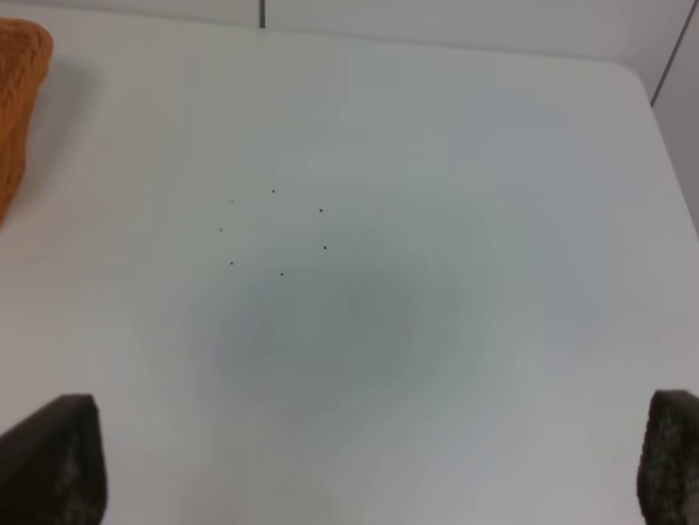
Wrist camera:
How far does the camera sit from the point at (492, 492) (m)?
0.380 meters
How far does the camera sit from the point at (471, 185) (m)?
0.545 meters
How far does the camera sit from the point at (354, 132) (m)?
0.585 meters
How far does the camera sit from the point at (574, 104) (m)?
0.619 meters
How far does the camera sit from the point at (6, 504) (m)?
0.086 meters
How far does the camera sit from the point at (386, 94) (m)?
0.622 meters
